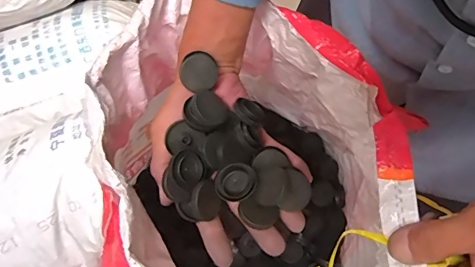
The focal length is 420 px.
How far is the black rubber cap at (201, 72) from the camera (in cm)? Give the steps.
Opposite edges: (198, 51), (198, 93)
Real span ≈ 3.7 cm
Span in pixels = 93 − 51 = 42 px
Depth = focal length × real span ÷ span in pixels = 420 × 3.7 ÷ 42 = 37.0 cm
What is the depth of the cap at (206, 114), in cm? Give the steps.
Opposite edges: (191, 96), (219, 127)
Real span ≈ 3.6 cm
Span in pixels = √((219 − 191)² + (127 − 96)²) = 42 px
Depth = focal length × real span ÷ span in pixels = 420 × 3.6 ÷ 42 = 36.0 cm
